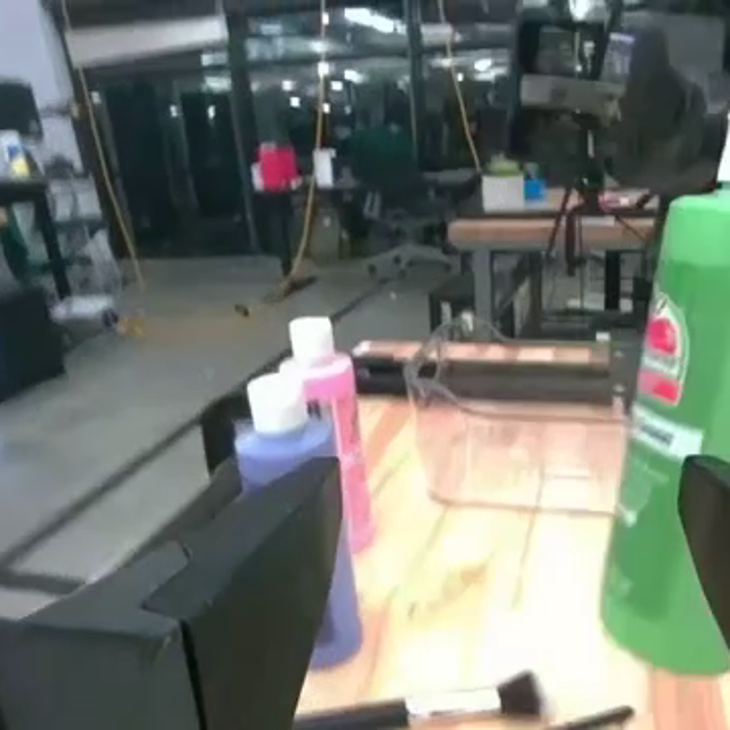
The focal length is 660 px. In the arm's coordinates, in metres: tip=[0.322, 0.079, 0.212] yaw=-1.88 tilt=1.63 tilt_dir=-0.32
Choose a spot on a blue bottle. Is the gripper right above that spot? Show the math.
Blue bottle: pixel (284, 436)
Where the gripper would land: below the picture
Gap right in the picture ≈ -0.104 m
Gap up in the picture ≈ 0.203 m
Picture right, in the arm's axes = (cos(yaw), sin(yaw)) = (cos(-1.88), sin(-1.88)) = (-0.304, -0.953)
Picture up, in the arm's axes = (-sin(yaw), cos(yaw)) = (0.953, -0.304)
Move = gap right × picture right + gap up × picture up = -0.104 × (-0.304, -0.953) + 0.203 × (0.953, -0.304) = (0.225, 0.037) m
Goal = tip + move = (0.322, 0.079) + (0.225, 0.037) = (0.547, 0.116) m
Distance to move = √(0.225² + 0.037²) = 0.228 m
Lined up (within 0.02 m)? 0.228 ≥ 0.02, so no
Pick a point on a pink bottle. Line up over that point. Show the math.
Pink bottle: pixel (325, 368)
Where the gripper would land: below the picture
Gap right in the picture ≈ -0.105 m
Gap up in the picture ≈ 0.312 m
Picture right, in the arm's axes = (cos(yaw), sin(yaw)) = (cos(-1.88), sin(-1.88)) = (-0.304, -0.953)
Picture up, in the arm's axes = (-sin(yaw), cos(yaw)) = (0.953, -0.304)
Move = gap right × picture right + gap up × picture up = -0.105 × (-0.304, -0.953) + 0.312 × (0.953, -0.304) = (0.329, 0.005) m
Goal = tip + move = (0.322, 0.079) + (0.329, 0.005) = (0.651, 0.084) m
Distance to move = √(0.329² + 0.005²) = 0.329 m
Lined up before the move (within 0.02 m)? 0.329 ≥ 0.02, so no
